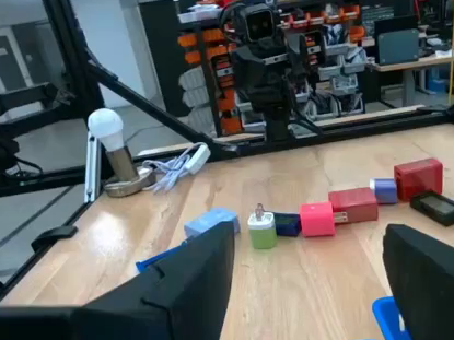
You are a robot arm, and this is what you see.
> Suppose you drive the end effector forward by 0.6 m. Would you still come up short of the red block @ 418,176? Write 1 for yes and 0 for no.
0
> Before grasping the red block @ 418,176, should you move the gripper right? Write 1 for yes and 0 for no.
1
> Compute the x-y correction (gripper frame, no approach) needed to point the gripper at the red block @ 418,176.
0.176 m to the right / 0.106 m down
